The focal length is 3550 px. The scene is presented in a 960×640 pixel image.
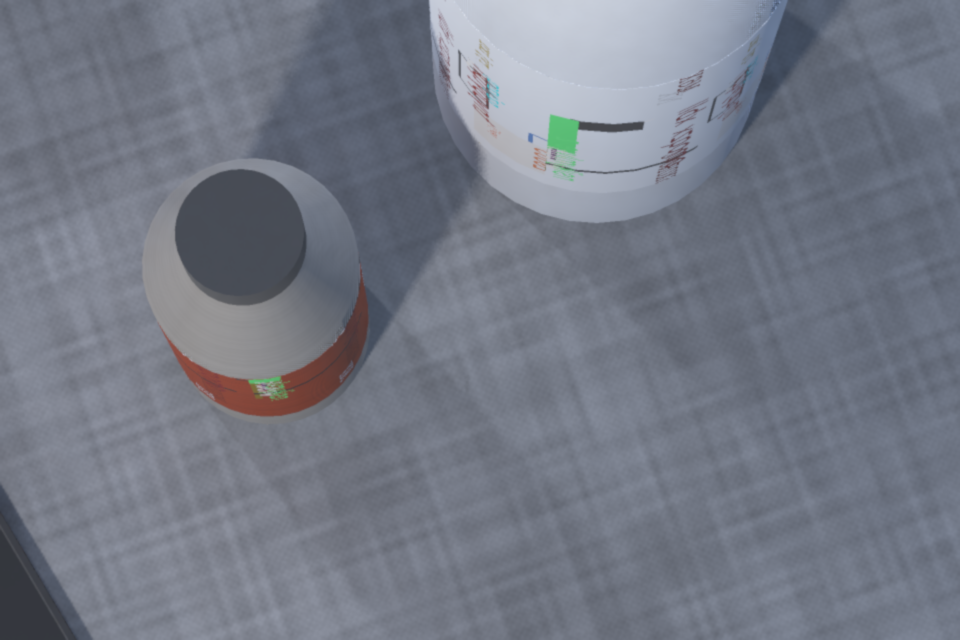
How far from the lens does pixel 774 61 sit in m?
0.965

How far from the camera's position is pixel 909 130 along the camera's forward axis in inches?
37.85

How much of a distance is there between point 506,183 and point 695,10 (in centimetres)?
20.4

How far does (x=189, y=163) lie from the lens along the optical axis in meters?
0.960

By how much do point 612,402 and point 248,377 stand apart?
123 mm

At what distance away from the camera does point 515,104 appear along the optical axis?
33.34 inches

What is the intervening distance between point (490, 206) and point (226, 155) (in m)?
0.073

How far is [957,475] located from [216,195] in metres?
0.235

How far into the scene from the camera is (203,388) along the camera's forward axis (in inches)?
36.23

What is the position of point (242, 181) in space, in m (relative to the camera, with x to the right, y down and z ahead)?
(-0.055, -0.032, 0.824)

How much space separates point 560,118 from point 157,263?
103 millimetres

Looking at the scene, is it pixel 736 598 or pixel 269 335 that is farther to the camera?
pixel 736 598

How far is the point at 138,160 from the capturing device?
3.149 feet

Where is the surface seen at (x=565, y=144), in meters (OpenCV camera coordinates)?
(0.021, -0.043, 0.867)

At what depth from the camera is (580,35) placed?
2.495ft

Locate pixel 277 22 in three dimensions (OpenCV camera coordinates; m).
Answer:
(-0.055, -0.081, 0.966)

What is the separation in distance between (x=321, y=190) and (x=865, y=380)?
0.570ft

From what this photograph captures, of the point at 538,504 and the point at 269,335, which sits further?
the point at 538,504

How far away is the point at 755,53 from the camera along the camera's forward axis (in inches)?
32.86

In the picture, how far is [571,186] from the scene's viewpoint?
913 mm
